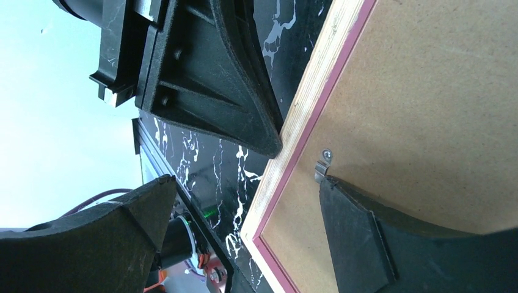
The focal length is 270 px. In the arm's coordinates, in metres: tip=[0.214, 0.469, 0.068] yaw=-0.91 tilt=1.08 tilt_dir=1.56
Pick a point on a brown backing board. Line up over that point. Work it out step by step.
Brown backing board: at (416, 127)
Where the gripper would land: (296, 166)
Gap right in the image ≈ 0.068 m
Gap up in the image ≈ 0.037 m
Image right, in the arm's axes = (cos(yaw), sin(yaw)) = (cos(-0.91), sin(-0.91)) = (0.614, -0.790)
Image up, in the arm's axes = (-sin(yaw), cos(yaw)) = (0.790, 0.614)
Move = gap right × image right + gap up × image up = 0.068 × (0.614, -0.790) + 0.037 × (0.790, 0.614) = (0.071, -0.031) m
Goal = tip + move = (0.214, 0.469) + (0.071, -0.031) = (0.285, 0.438) m
Distance to move = √(0.071² + (-0.031)²) = 0.077 m
Already lined up (within 0.02 m)? 0.077 ≥ 0.02, so no
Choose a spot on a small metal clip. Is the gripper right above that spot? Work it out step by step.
Small metal clip: at (326, 158)
Where the gripper would land: (296, 166)
Gap right in the image ≈ 0.023 m
Gap up in the image ≈ 0.012 m
Image right, in the arm's axes = (cos(yaw), sin(yaw)) = (cos(-0.91), sin(-0.91)) = (0.614, -0.790)
Image up, in the arm's axes = (-sin(yaw), cos(yaw)) = (0.790, 0.614)
Move = gap right × image right + gap up × image up = 0.023 × (0.614, -0.790) + 0.012 × (0.790, 0.614) = (0.024, -0.011) m
Goal = tip + move = (0.214, 0.469) + (0.024, -0.011) = (0.238, 0.458) m
Distance to move = √(0.024² + (-0.011)²) = 0.026 m
Lined up (within 0.02 m)? 0.026 ≥ 0.02, so no
